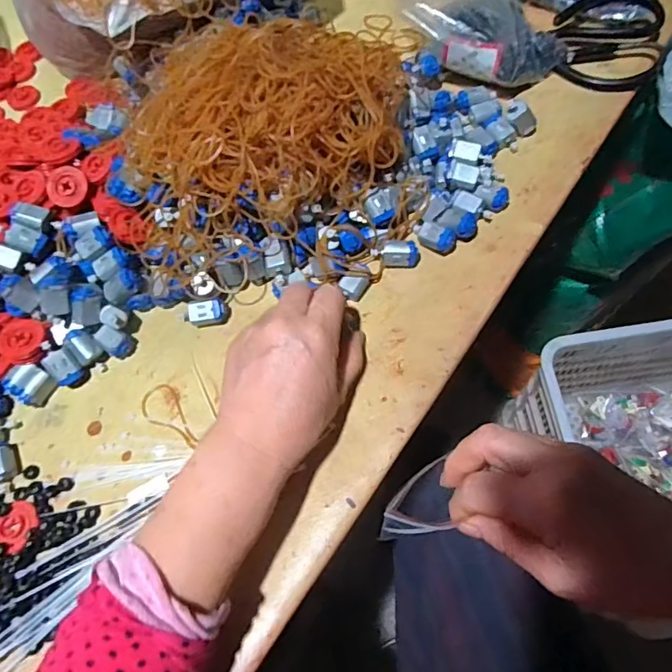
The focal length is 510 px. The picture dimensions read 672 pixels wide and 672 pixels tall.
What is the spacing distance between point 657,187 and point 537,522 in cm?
46.4

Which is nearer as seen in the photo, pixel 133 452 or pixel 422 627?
pixel 133 452

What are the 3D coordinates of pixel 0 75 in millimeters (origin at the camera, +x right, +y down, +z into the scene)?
(-351, -273, 549)

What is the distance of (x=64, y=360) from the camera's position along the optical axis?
38.8 cm

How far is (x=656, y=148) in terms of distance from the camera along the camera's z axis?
0.587m

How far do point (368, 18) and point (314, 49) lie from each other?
19.2cm

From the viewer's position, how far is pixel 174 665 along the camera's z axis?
251mm

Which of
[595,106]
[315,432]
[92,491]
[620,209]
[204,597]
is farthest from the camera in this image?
[620,209]

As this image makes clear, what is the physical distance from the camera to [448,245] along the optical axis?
0.395m

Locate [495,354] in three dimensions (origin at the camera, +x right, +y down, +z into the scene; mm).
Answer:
(320, 38, 1014)

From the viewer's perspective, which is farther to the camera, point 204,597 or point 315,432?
point 315,432

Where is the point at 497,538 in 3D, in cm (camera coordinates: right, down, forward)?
(8.9, 11.1, 27.9)

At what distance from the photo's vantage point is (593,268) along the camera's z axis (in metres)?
0.646

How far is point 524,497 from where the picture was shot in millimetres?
254

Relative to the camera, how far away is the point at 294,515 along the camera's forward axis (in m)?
0.341

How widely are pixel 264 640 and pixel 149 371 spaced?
20.6cm

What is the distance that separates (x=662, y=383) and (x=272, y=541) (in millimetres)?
976

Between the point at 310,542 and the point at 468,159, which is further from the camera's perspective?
the point at 468,159

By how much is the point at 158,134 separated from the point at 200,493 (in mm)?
264

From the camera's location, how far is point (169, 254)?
40.0cm

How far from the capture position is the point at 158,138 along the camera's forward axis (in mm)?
386

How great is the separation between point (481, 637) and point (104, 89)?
634 mm

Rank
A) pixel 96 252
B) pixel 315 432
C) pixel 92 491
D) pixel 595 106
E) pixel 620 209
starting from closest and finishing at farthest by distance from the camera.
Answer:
pixel 315 432 → pixel 92 491 → pixel 96 252 → pixel 595 106 → pixel 620 209
